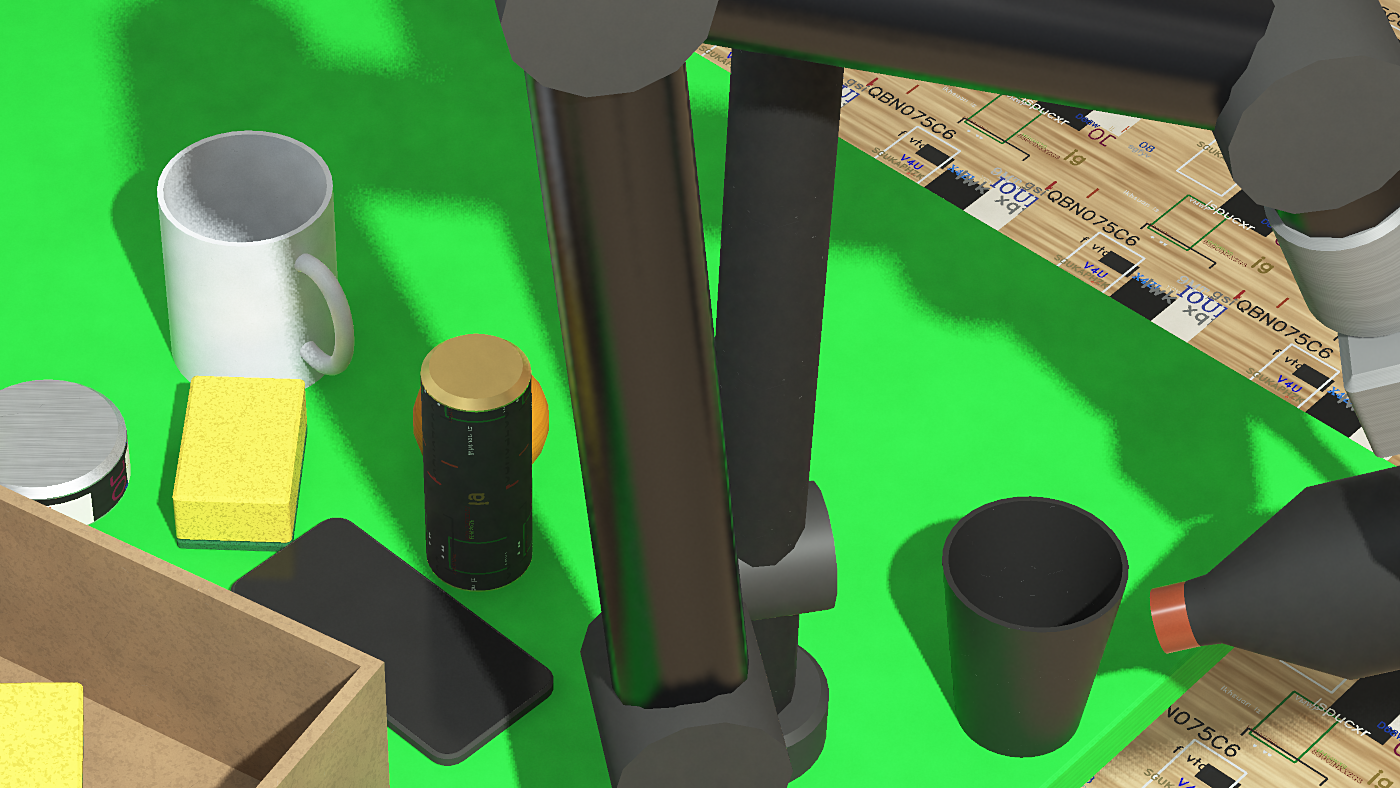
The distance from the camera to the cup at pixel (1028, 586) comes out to 1.97 m.
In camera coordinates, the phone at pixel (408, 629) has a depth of 2.00 m.
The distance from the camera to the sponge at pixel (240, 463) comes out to 2.04 m.
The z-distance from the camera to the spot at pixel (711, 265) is 2.21 m.
